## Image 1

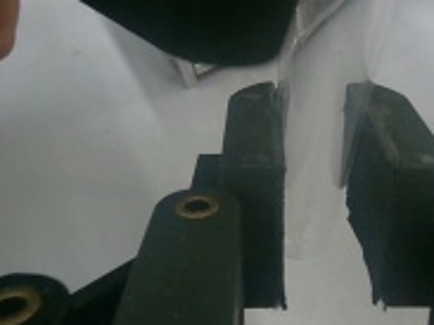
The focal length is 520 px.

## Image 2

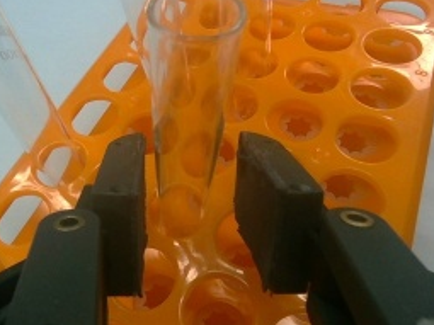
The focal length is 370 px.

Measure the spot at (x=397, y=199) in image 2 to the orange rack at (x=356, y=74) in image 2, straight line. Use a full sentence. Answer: The real-world distance between the spot at (x=397, y=199) in image 2 and the orange rack at (x=356, y=74) in image 2 is approximately 0.050 m.
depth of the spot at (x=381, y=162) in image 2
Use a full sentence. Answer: The camera is separated from the spot at (x=381, y=162) in image 2 by 0.120 m.
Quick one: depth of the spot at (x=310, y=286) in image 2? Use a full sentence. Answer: From the lens, the spot at (x=310, y=286) in image 2 is about 0.080 m away.
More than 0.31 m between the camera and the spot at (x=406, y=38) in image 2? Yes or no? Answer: No
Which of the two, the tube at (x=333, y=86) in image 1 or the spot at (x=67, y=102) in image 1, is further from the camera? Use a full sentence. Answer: Comparing the tube at (x=333, y=86) in image 1 with the spot at (x=67, y=102) in image 1, the object at greater depth is the spot at (x=67, y=102) in image 1.
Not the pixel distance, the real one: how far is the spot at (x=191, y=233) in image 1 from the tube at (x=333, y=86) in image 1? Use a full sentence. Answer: The 3D distance between the spot at (x=191, y=233) in image 1 and the tube at (x=333, y=86) in image 1 comes to 0.030 m.
